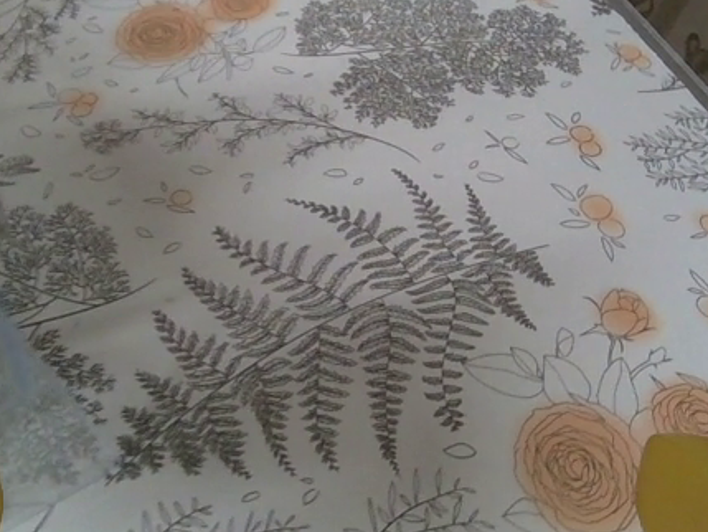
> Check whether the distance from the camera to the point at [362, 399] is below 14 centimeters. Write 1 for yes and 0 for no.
0
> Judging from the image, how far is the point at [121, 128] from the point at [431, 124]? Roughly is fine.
13 centimeters.
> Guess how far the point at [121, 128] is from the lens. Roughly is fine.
25 centimeters.
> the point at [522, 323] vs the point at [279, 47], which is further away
The point at [279, 47].
